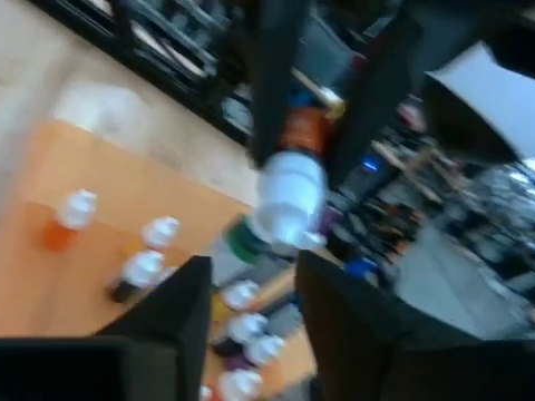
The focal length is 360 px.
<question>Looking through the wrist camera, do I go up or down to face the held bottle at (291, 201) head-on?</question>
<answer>In the gripper's camera frame, the direction toward the held bottle at (291, 201) is up.</answer>
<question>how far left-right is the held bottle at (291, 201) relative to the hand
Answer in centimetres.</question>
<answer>The left/right gap between the gripper fingers and the held bottle at (291, 201) measures 0.7 cm to the right.</answer>
